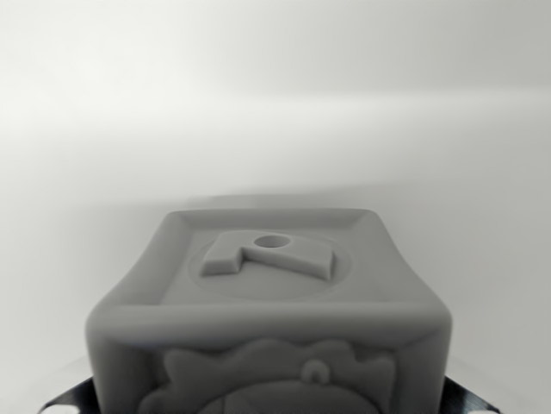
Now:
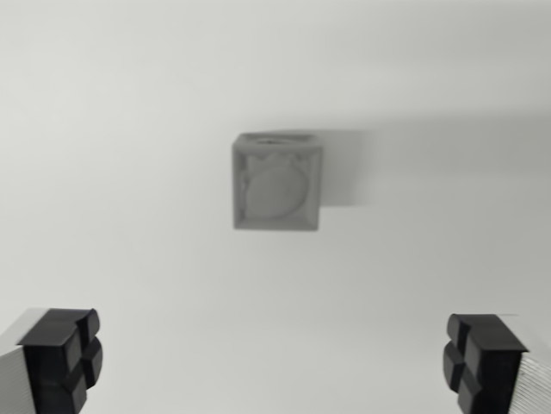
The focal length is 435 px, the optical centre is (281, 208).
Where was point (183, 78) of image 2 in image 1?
[21, 57]
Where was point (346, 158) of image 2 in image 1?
[444, 252]
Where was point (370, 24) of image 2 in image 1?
out of view
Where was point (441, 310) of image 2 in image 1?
out of view
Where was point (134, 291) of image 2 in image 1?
out of view
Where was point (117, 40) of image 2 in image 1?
out of view
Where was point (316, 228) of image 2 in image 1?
out of view
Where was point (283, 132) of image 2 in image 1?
[288, 192]
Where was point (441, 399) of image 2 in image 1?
out of view
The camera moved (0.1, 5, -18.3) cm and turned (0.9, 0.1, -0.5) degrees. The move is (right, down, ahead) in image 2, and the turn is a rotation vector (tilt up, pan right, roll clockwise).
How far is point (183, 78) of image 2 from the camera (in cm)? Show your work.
Match in image 1: (21, 57)
Lens distortion: small
Corrected for the turn = (21, 57) rotated by (-0.9, -0.1, 0.5) degrees = (23, 62)
Disparity in x = 23 − 183 = -160 px
Pixels from centre = 23 − 281 = -258 px
Depth = (focal length × move right − pixels from centre × move ahead) / disparity = (435 × 0.1 − (-258) × (-18.3)) / (-160) = (43.5 − 4721.4) / (-160) = -4677.9 / (-160) = 29.2 cm
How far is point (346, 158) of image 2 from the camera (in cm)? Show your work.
Match in image 1: (444, 252)
Lens distortion: small
Corrected for the turn = (444, 252) rotated by (-0.9, -0.1, 0.5) degrees = (443, 260)
Disparity in y = 260 − 158 = 102 px
Pixels from centre = 260 − 208 = 52 px
Depth = (focal length × move down − pixels from centre × move ahead) / disparity = (435 × 5 − 52 × (-18.3)) / 102 = (2175 − (-951.6)) / 102 = 3126.6 / 102 = 30.7 cm
